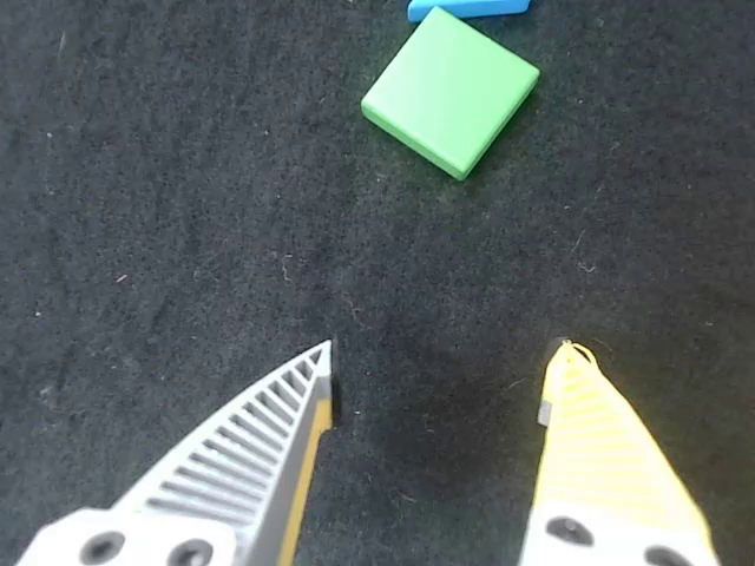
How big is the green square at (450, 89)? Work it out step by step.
Real size ~ 3.6 cm
Endpoints: (408, 145), (489, 39)
Size in the image = sqrt((489 - 408)**2 + (145 - 39)**2) = 133 px
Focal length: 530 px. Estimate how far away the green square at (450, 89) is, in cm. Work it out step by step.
Distance = focal length * real size / size in the image = 530 * 3.6 / 133 = 14.3 cm
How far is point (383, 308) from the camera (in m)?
0.148
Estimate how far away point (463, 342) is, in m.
0.145
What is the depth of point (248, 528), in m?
0.076
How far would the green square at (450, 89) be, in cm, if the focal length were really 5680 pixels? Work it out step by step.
Distance = focal length * real size / size in the image = 5680 * 3.6 / 133 = 153.7 cm
